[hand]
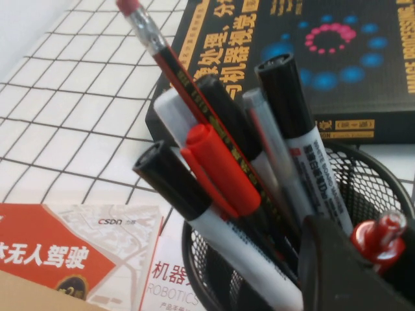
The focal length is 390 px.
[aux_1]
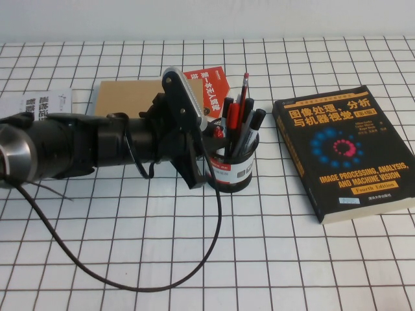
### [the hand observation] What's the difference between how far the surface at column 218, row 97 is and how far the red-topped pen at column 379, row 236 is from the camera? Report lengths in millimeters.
33 mm

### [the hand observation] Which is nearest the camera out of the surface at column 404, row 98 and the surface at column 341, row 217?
The surface at column 341, row 217

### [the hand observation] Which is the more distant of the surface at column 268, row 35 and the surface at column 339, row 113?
The surface at column 268, row 35

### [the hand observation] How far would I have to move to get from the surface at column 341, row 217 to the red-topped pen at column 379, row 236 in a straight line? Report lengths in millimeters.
58 mm

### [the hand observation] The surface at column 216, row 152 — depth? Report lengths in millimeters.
138 mm

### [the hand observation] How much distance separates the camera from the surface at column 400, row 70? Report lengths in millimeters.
270 mm

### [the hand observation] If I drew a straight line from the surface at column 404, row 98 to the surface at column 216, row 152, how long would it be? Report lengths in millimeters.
176 mm

